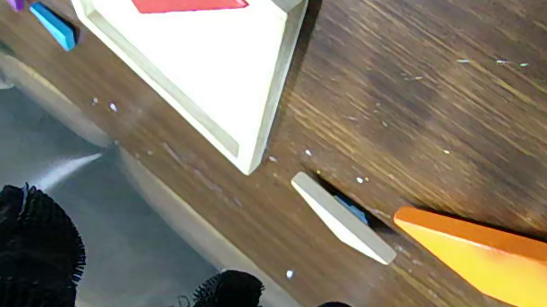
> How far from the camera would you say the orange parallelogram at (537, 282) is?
approximately 16.7 cm
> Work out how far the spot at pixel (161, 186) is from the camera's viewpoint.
approximately 60.7 cm
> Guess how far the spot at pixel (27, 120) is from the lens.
approximately 67.9 cm
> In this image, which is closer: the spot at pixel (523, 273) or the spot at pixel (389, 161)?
the spot at pixel (523, 273)
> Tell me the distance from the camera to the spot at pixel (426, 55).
approximately 15.1 cm
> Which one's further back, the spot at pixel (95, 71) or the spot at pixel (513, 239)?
the spot at pixel (95, 71)
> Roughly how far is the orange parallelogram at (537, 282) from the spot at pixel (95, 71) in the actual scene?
approximately 40.6 cm
